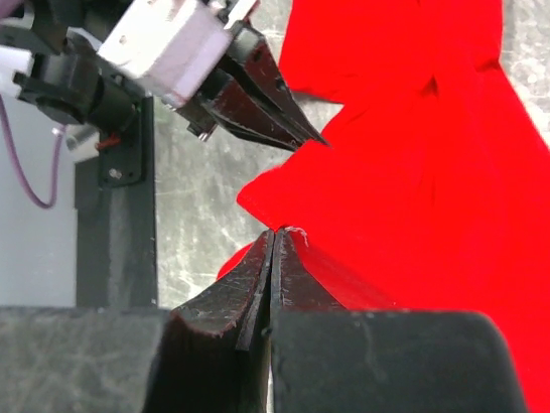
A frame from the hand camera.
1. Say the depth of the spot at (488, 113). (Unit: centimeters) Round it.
The spot at (488, 113) sits about 36 centimeters away.
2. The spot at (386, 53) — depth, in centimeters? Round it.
41 centimeters from the camera.
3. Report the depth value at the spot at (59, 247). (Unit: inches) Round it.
The spot at (59, 247) sits about 21 inches away.
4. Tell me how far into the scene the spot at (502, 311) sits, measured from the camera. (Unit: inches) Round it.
The camera is 13 inches from the spot at (502, 311).
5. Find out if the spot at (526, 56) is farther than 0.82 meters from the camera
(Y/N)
N
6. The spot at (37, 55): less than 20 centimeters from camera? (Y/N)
N
